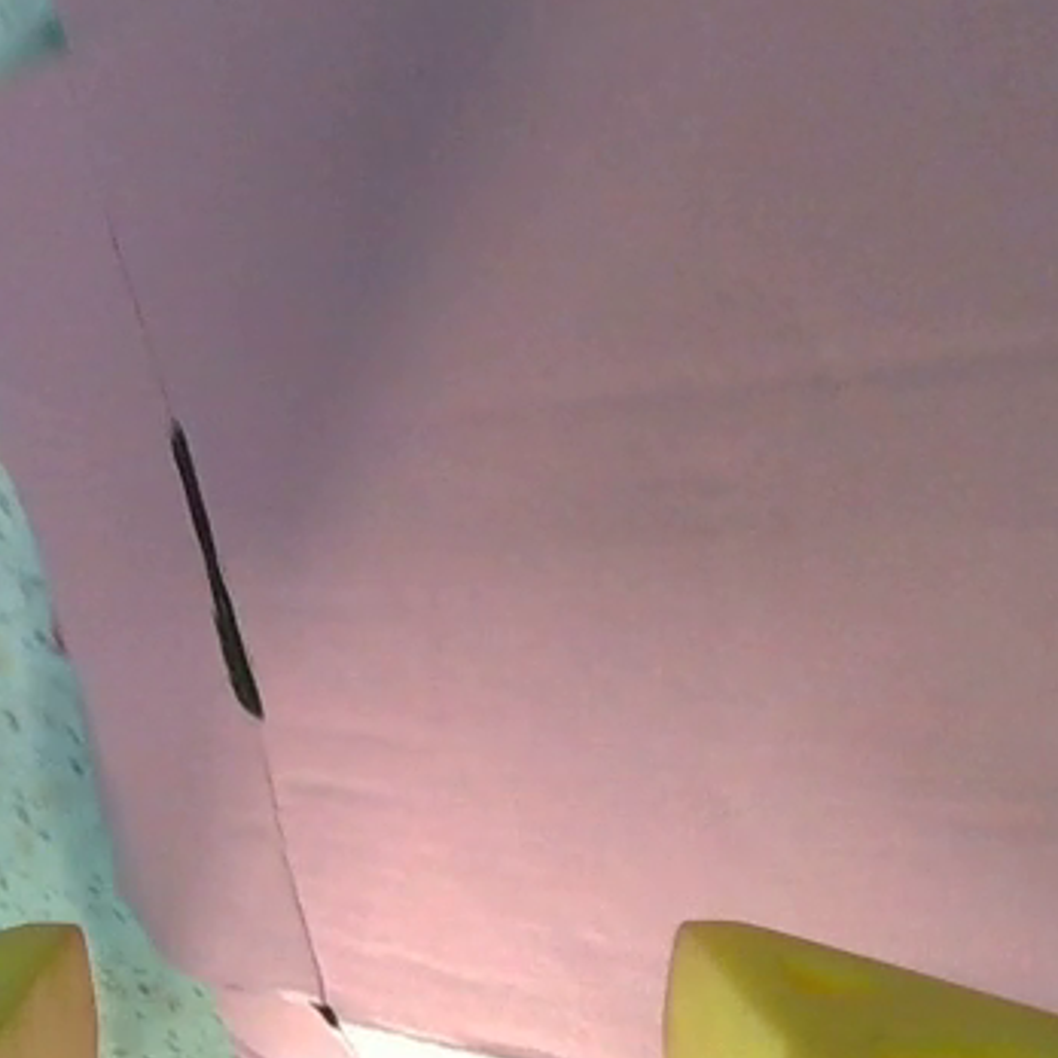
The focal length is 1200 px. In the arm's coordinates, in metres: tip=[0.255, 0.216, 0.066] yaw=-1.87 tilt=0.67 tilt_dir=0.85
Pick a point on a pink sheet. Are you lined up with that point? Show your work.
Pink sheet: at (711, 269)
Spot straight below the gripper: (670, 753)
Error right in the picture: about 0.003 m
Error up in the picture: about 0.055 m
Picture right, in the arm's axes = (cos(yaw), sin(yaw)) = (cos(-1.87), sin(-1.87)) = (-0.295, -0.956)
Picture up, in the arm's axes = (-sin(yaw), cos(yaw)) = (0.956, -0.295)
Move = error right * picture right + error up * picture up = 0.003 * (-0.295, -0.956) + 0.055 * (0.956, -0.295) = (0.052, -0.019) m
New position = tip + move = (0.255, 0.216) + (0.052, -0.019) = (0.307, 0.197) m
Length of the move = sqrt(0.052^2 + (-0.019)^2) = 0.055 m
Lined up (within 0.02 m)? 0.055 >= 0.02, so no
